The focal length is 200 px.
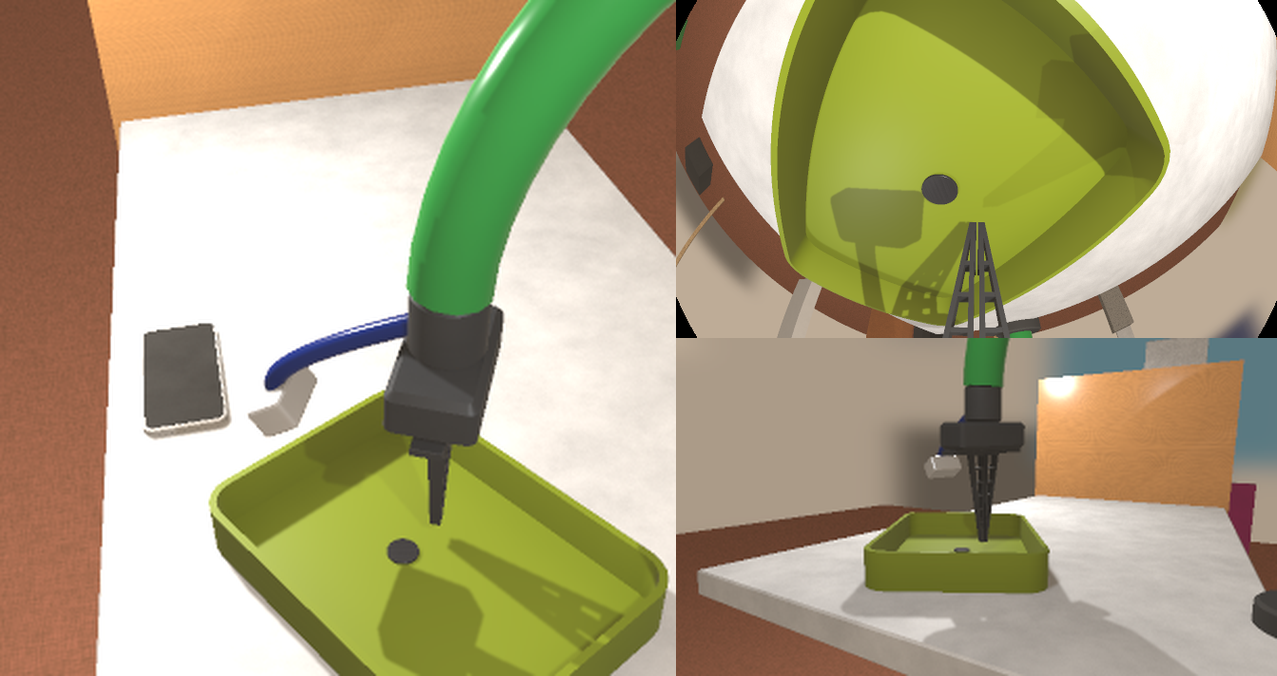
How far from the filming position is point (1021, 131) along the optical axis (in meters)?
0.107

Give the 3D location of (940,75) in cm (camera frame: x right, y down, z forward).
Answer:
(-1.8, -4.5, 9.0)

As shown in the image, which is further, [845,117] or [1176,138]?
[1176,138]

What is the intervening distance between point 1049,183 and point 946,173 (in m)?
0.066

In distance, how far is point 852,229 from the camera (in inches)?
5.60

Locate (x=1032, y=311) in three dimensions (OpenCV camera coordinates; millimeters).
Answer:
(93, 235, 270)

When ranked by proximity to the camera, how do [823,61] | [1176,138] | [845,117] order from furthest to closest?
1. [1176,138]
2. [845,117]
3. [823,61]

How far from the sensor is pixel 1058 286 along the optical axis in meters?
0.223

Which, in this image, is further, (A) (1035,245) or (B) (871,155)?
(A) (1035,245)

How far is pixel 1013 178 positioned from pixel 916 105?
0.070m

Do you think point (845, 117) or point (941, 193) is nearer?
point (845, 117)

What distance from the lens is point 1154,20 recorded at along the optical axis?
0.070 metres

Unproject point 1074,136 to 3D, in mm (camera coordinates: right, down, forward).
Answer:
(58, -19, 110)

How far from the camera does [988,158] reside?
0.115m

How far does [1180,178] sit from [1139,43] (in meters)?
0.161

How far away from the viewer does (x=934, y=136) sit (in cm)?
10.6

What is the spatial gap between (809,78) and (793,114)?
0.062 feet

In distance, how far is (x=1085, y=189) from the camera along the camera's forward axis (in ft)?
0.433

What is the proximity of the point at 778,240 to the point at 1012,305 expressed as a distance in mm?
2397

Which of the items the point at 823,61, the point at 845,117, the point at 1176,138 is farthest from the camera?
the point at 1176,138

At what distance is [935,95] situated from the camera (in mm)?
95

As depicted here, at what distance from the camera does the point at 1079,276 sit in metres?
0.215
